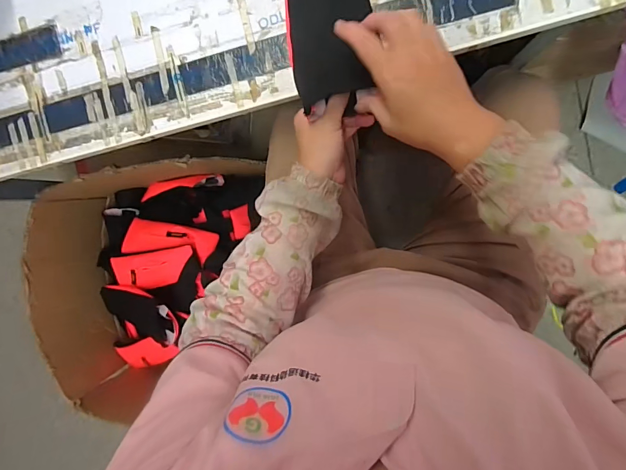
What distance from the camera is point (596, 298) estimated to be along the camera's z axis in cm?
29.5

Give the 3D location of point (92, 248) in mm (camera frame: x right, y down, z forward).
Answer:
(-549, 35, 952)

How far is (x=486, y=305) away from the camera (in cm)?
46.0

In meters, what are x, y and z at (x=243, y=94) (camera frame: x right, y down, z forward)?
(-0.085, -0.172, 0.471)

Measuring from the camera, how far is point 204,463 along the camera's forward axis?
0.229 m

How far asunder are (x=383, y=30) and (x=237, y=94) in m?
0.198

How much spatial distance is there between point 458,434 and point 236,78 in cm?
43.3

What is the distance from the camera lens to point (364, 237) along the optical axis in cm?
59.9

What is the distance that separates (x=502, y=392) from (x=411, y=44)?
0.292 m

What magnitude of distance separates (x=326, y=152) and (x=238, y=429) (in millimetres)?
291

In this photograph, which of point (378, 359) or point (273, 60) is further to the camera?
point (273, 60)

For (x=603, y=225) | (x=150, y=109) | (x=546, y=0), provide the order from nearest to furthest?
1. (x=603, y=225)
2. (x=546, y=0)
3. (x=150, y=109)

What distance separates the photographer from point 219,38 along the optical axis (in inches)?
18.41

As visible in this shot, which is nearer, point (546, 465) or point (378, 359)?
point (546, 465)

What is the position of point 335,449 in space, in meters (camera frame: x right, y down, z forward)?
(0.012, 0.118, 0.211)

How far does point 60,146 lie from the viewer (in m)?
0.514

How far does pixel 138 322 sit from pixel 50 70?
659 mm

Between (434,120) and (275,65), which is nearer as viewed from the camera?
(434,120)

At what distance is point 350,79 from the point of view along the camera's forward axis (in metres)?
0.439

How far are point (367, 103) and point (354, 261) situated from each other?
0.759ft

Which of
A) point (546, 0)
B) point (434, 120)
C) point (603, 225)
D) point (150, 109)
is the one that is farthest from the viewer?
point (150, 109)

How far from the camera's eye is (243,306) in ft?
1.304

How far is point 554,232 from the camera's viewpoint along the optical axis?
0.304 m
